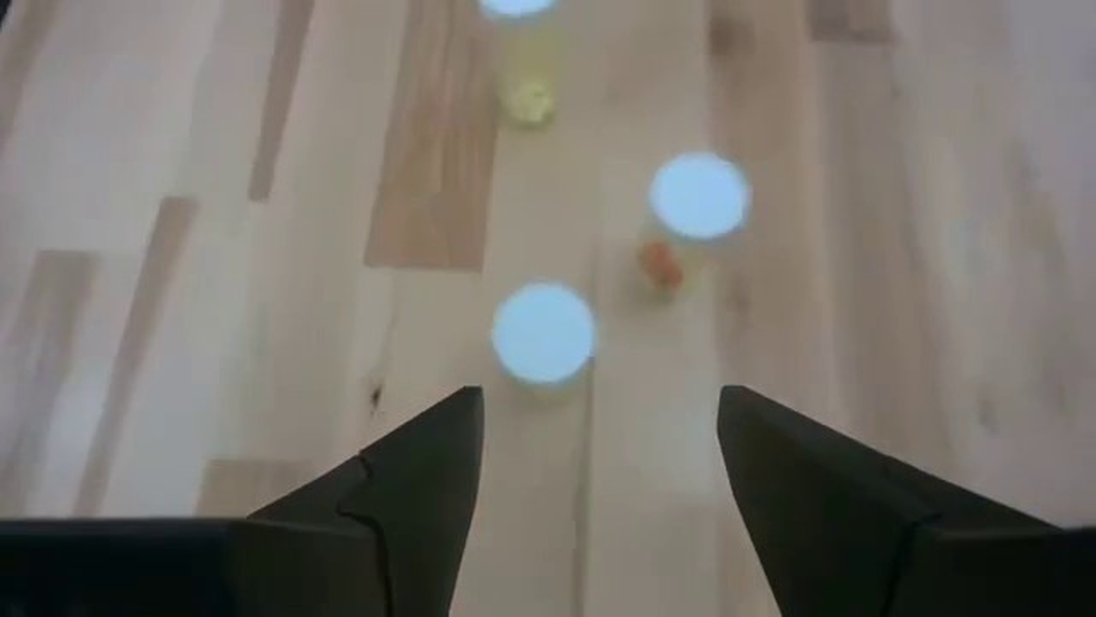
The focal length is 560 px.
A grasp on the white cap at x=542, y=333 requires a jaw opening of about 2.6 cm.
